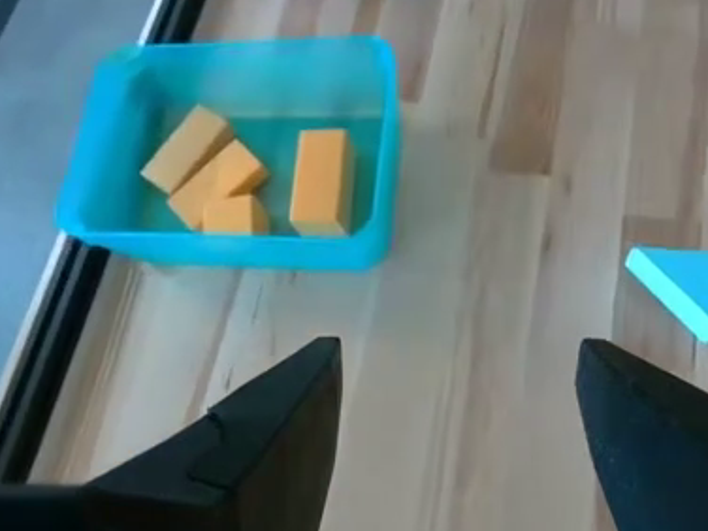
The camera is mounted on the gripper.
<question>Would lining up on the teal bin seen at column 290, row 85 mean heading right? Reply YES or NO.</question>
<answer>NO.</answer>
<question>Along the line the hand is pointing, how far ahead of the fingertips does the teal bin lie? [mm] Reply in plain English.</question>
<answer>309 mm.</answer>
